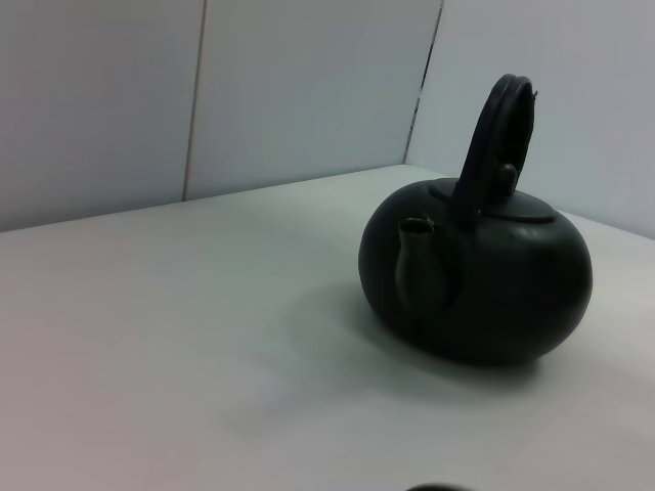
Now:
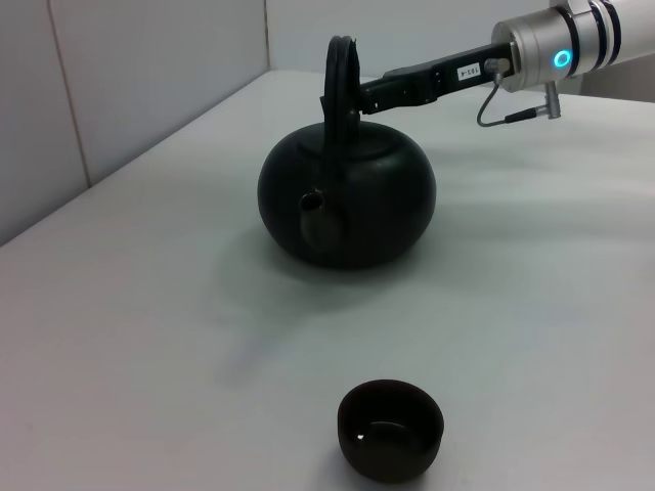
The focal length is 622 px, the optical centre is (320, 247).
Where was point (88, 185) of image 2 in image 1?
[182, 199]
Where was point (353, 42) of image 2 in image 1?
[530, 86]
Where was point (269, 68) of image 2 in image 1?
[404, 162]
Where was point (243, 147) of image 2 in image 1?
[356, 213]
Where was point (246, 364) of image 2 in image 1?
[280, 423]
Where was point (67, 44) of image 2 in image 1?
[212, 48]
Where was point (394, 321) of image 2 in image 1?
[495, 439]
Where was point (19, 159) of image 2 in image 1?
[122, 141]
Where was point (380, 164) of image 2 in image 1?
[525, 231]
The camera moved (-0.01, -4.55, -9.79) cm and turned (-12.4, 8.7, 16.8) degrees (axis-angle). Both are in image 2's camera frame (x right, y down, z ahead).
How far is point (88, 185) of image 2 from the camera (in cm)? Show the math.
Match in image 1: (182, 199)
Lens distortion: small
Without the rotation = (182, 199) rotated by (12.4, -8.7, -16.8) degrees = (43, 116)
Disparity in y = 116 - 185 = -69 px
Pixels from centre = 116 - 247 = -131 px
Depth = (focal length * move down - pixels from centre * move ahead) / disparity = (622 * (-4.55) - (-131) * (-9.79)) / (-69) = (-2830.1 - 1282.49) / (-69) = -4112.59 / (-69) = 59.6 cm
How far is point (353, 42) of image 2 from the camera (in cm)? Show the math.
Match in image 1: (530, 86)
Lens distortion: small
Without the rotation = (530, 86) rotated by (12.4, -8.7, -16.8) degrees = (366, -104)
Disparity in y = -104 - 42 = -146 px
Pixels from centre = -104 - 247 = -351 px
Depth = (focal length * move down - pixels from centre * move ahead) / disparity = (622 * (-4.55) - (-351) * (-9.79)) / (-146) = (-2830.1 - 3436.29) / (-146) = -6266.39 / (-146) = 42.9 cm
